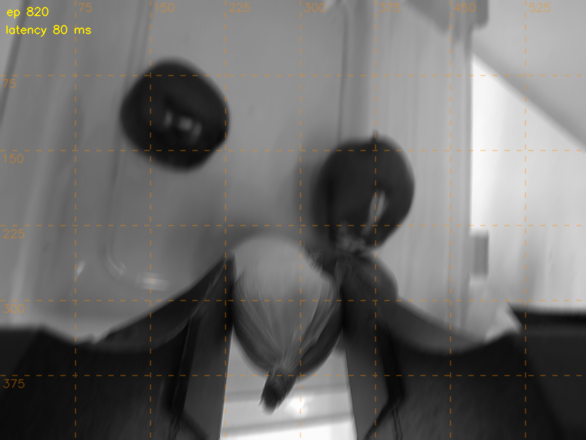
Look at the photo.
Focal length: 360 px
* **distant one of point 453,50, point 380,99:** point 453,50
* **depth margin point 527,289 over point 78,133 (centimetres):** 22.8
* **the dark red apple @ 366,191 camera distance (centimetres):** 25.8
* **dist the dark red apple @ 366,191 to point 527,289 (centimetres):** 33.9
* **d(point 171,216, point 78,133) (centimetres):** 7.9
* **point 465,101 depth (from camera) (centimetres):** 43.5
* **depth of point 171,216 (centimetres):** 25.6
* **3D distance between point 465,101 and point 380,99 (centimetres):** 14.1
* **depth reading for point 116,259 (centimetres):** 23.6
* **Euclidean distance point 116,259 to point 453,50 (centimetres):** 43.9
